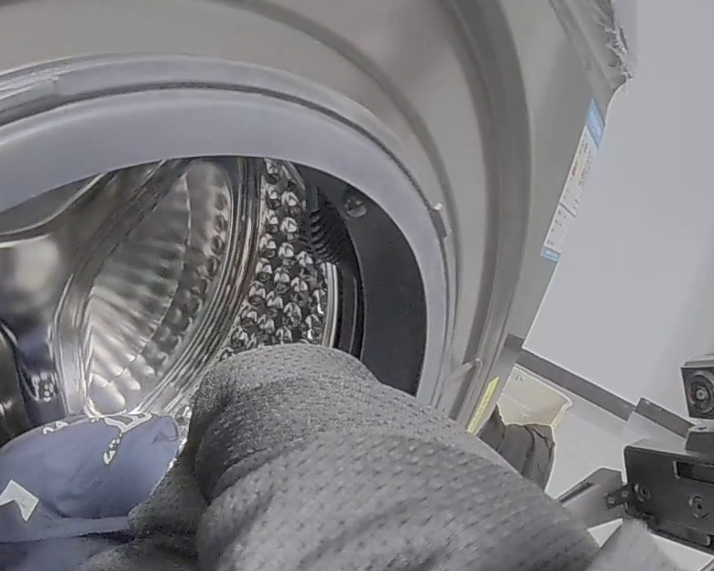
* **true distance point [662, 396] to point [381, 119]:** 268.4 centimeters
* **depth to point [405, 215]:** 18.5 centimeters
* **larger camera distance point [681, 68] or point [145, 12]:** point [681, 68]
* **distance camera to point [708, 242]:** 211.4 centimeters
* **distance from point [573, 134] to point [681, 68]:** 256.2 centimeters
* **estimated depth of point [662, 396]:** 224.7 centimeters
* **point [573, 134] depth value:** 28.8 centimeters
